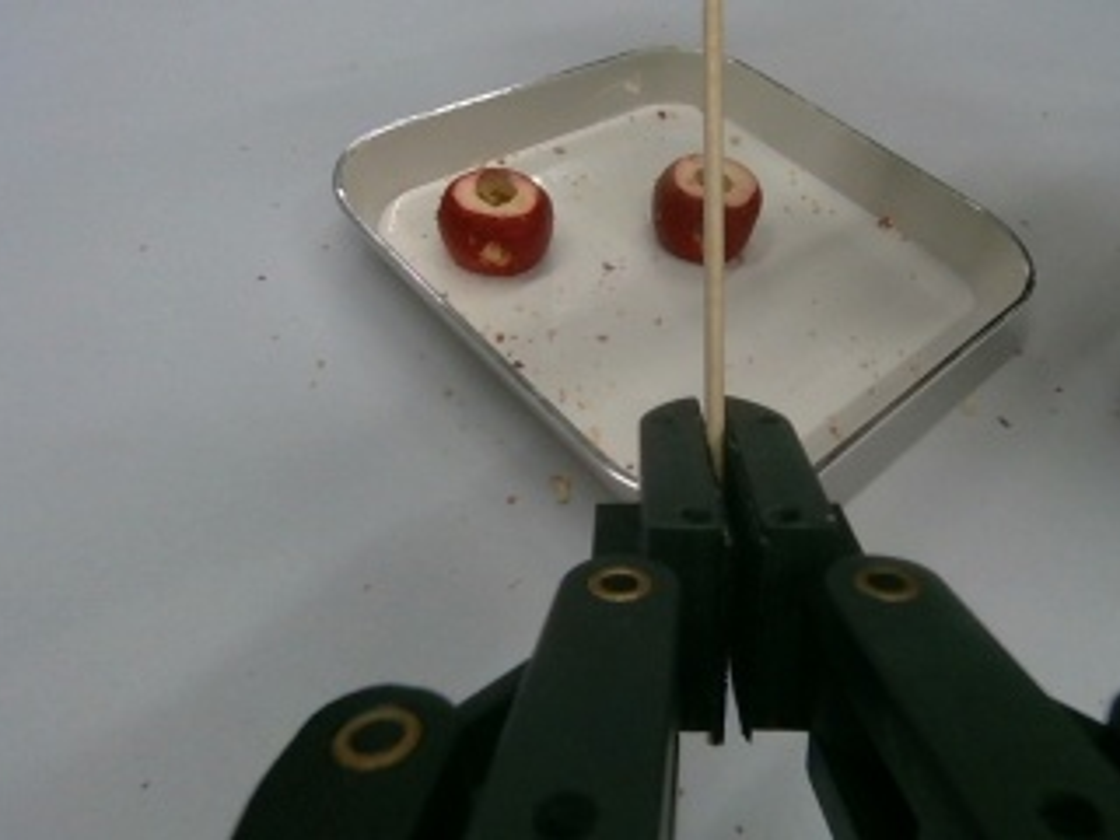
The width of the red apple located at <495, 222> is 1 in.
